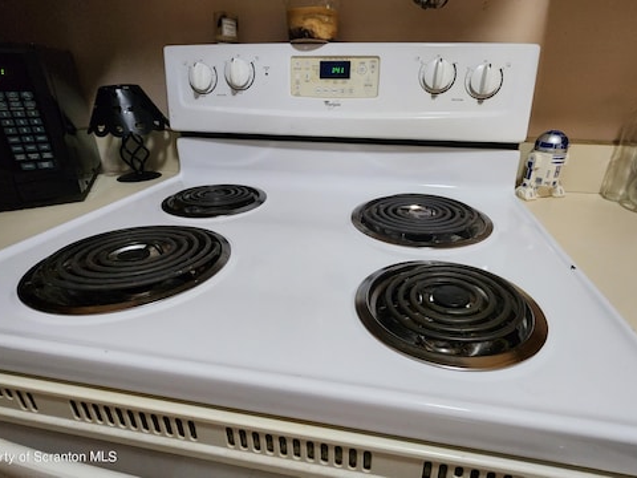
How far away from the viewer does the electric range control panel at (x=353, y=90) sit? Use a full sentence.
The z-distance from the camera to the electric range control panel at (x=353, y=90) is 82.7 cm.
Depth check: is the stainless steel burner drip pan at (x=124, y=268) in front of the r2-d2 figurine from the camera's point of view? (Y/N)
Y
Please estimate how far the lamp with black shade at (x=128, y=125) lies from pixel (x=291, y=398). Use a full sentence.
Measured point to point, the lamp with black shade at (x=128, y=125) and pixel (x=291, y=398) are 70.6 cm apart.
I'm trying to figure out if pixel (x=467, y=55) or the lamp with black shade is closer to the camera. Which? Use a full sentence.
Between pixel (x=467, y=55) and the lamp with black shade, the one more in the foreground is pixel (x=467, y=55).
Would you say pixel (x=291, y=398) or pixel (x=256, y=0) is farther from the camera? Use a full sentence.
Between pixel (x=256, y=0) and pixel (x=291, y=398), the one that lies farther from the camera is pixel (x=256, y=0).
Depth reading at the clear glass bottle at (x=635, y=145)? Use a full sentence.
The distance between the lens and the clear glass bottle at (x=635, y=145) is 89.6 cm.
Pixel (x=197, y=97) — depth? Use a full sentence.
In this image, the depth of pixel (x=197, y=97) is roughly 88.1 cm.
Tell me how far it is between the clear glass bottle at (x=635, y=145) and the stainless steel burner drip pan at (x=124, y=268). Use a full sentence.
distance from the clear glass bottle at (x=635, y=145) to the stainless steel burner drip pan at (x=124, y=268) is roughly 92.9 cm
